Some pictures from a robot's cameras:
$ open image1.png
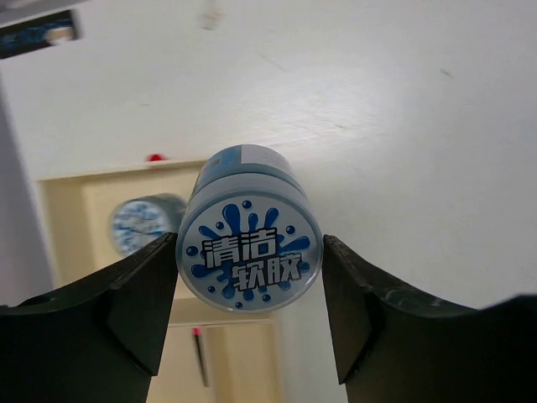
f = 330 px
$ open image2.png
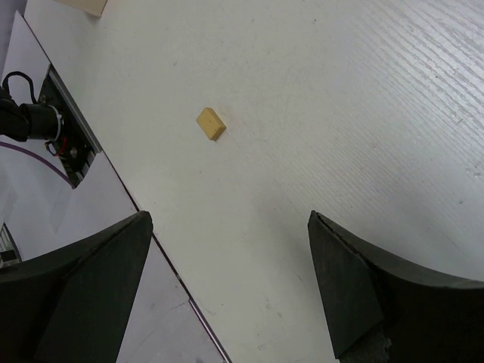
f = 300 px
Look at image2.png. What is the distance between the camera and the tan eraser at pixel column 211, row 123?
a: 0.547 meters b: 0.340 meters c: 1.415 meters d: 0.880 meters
b
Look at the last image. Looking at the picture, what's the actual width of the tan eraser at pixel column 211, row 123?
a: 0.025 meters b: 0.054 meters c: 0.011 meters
a
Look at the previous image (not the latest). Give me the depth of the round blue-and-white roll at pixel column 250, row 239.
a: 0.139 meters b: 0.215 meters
a
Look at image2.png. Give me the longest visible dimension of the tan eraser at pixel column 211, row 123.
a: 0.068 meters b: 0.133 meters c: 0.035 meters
c
